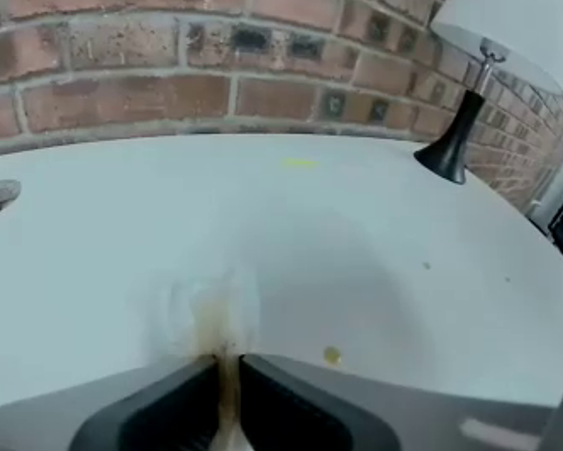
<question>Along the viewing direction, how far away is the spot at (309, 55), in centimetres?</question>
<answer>About 30 centimetres.</answer>
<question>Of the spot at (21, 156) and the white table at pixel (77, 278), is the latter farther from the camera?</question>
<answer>no</answer>
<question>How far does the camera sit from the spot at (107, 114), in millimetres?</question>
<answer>The depth is 226 millimetres.</answer>
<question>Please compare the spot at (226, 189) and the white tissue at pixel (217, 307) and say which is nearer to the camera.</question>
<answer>Going with the white tissue at pixel (217, 307).</answer>
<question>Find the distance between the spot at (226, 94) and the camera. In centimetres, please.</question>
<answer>It's 28 centimetres away.</answer>
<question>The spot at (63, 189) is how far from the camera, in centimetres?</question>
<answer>About 17 centimetres.</answer>
